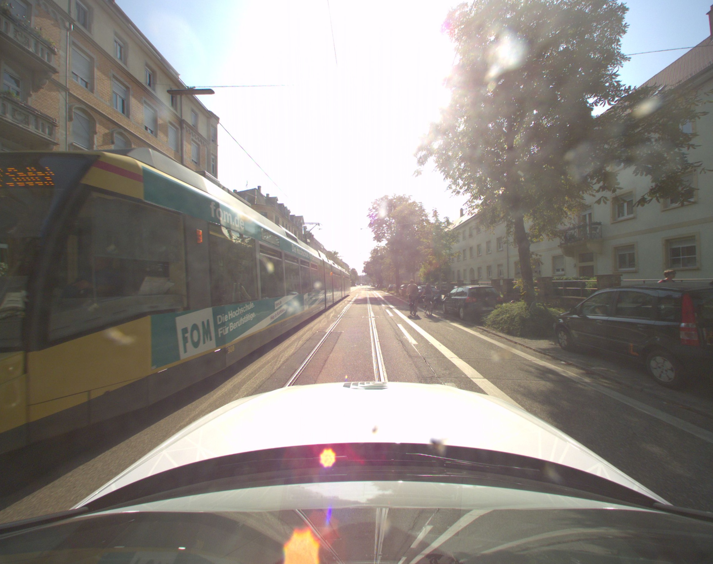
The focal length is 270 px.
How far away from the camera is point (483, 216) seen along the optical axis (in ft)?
38.0

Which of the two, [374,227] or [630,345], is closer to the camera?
[630,345]

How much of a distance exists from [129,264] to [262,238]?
2.34m

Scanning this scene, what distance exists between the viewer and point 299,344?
22.8 feet

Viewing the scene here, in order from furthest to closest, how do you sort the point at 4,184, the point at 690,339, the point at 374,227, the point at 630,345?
the point at 374,227, the point at 630,345, the point at 690,339, the point at 4,184

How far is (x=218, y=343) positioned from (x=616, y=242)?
21.6 meters

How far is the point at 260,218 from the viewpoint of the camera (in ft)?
21.3

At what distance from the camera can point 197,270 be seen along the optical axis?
4.14m

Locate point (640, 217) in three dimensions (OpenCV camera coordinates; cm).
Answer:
(1533, -339, 1464)

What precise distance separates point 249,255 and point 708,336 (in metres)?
11.3

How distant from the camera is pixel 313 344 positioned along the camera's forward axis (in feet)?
22.3

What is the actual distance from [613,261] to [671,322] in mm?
16586

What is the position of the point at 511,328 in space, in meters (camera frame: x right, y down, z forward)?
(4.64, 1.47, 8.25)

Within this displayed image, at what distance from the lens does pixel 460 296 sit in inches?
469

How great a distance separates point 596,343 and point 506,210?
7.42 meters

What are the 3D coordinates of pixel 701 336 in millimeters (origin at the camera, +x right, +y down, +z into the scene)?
(4652, 755, 3657)

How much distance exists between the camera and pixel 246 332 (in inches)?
193

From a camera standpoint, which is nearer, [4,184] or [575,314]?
[4,184]

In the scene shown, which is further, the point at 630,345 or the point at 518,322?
the point at 518,322

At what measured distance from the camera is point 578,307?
5.86m

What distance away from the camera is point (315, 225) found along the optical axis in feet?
58.3

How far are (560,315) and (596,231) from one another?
51.9 ft

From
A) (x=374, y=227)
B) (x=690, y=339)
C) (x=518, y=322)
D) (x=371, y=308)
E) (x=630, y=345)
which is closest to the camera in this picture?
(x=690, y=339)
